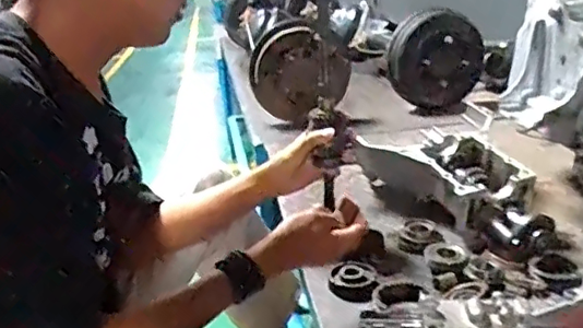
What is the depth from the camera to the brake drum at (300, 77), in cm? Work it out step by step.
Edges: (262, 34), (338, 103)
Actual span parallel to the image plane: about 26.9 cm
Apparent span = sqrt((338 - 262)^2 + (103 - 34)^2) = 103 px
Focal length: about 620 px
Distance = focal length * actual span / apparent span = 620 * 26.9 / 103 = 161.9 cm
